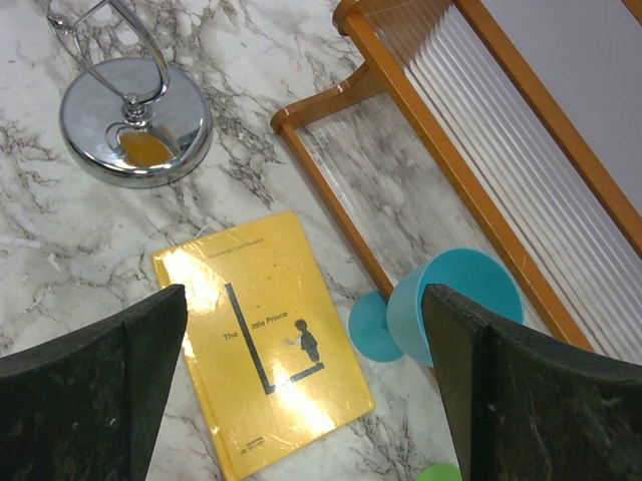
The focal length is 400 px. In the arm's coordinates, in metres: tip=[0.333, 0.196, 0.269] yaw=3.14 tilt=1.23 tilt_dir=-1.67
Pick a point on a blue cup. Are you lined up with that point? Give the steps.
Blue cup: pixel (379, 325)
Where the gripper would land, going straight down: (248, 343)
Error right in the image ≈ 0.136 m
Error up in the image ≈ 0.020 m
Image right, in the arm's axes = (cos(yaw), sin(yaw)) = (cos(3.14), sin(3.14)) = (-1.000, 0.002)
Image up, in the arm's axes = (-sin(yaw), cos(yaw)) = (-0.002, -1.000)
Move = error right * image right + error up * image up = 0.136 * (-1.000, 0.002) + 0.020 * (-0.002, -1.000) = (-0.136, -0.020) m
Goal = tip + move = (0.333, 0.196) + (-0.136, -0.020) = (0.197, 0.176) m
Distance to move = sqrt((-0.136)^2 + (-0.020)^2) = 0.137 m
Lined up (within 0.02 m)? 0.137 >= 0.02, so no
